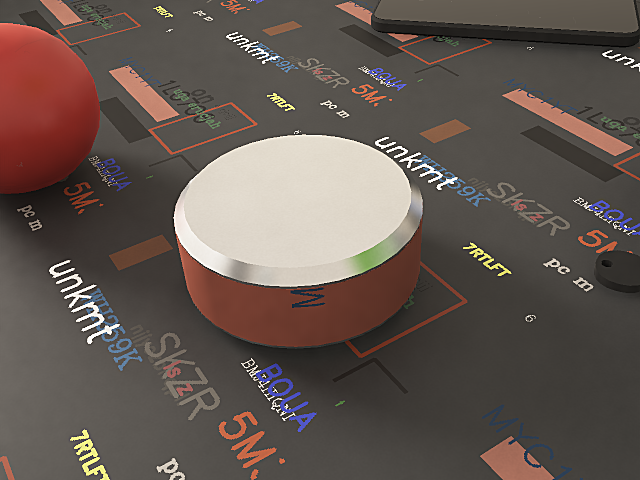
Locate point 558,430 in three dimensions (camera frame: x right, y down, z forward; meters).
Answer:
(0.069, 0.055, 0.212)

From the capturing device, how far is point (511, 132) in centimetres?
34.1

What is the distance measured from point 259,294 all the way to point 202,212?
0.04 meters

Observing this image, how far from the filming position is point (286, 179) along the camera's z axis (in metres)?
0.26

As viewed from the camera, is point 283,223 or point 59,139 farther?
point 59,139

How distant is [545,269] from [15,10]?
0.40m

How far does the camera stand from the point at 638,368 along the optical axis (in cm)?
22.9

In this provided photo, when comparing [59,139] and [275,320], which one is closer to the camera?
[275,320]

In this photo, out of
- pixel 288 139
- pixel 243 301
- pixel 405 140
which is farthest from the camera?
pixel 405 140

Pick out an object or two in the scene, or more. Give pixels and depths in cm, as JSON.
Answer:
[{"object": "can", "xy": [300, 240], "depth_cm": 23.0}]

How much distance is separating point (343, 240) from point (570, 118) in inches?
6.82

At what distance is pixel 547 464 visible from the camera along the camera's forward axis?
0.20 m

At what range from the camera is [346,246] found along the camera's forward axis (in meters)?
0.23

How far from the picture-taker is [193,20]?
0.46 metres

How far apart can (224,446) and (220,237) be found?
64 millimetres

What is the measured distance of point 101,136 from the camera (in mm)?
355

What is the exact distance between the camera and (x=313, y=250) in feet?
0.74

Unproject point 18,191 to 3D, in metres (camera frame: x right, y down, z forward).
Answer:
(-0.125, -0.020, 0.305)
